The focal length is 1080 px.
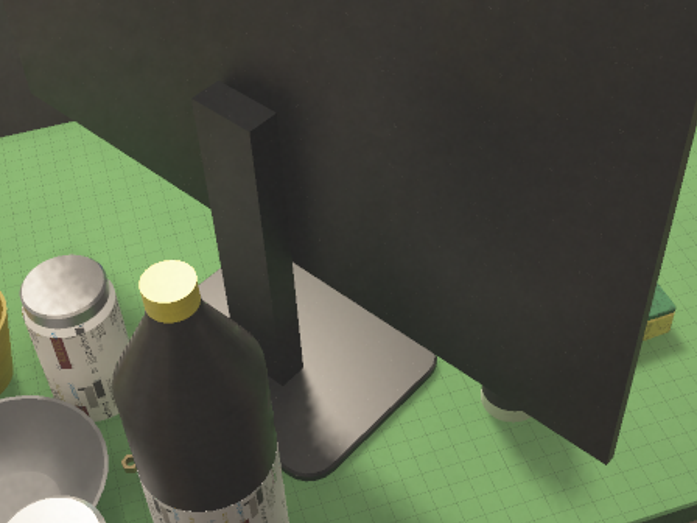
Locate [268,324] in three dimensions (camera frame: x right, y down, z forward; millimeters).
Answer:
(-62, 49, 839)

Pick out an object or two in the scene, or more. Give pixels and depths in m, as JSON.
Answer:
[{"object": "jar", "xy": [75, 330], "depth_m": 0.799}, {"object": "bottle", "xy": [206, 450], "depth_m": 0.603}, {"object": "monitor", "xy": [383, 101], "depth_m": 0.623}]

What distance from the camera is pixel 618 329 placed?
59.7 centimetres

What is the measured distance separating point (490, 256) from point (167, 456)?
0.22 m

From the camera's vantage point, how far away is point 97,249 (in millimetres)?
1018

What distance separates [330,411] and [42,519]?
0.834ft

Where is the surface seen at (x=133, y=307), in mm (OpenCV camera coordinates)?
(-192, 41, 967)

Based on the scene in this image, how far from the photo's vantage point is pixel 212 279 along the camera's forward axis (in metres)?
0.97

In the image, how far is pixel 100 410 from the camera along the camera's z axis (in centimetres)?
86.7

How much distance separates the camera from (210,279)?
97.4 centimetres

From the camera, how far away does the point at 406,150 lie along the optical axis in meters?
0.64

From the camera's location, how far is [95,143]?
112.4 centimetres

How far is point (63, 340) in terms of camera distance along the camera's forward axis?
800 mm
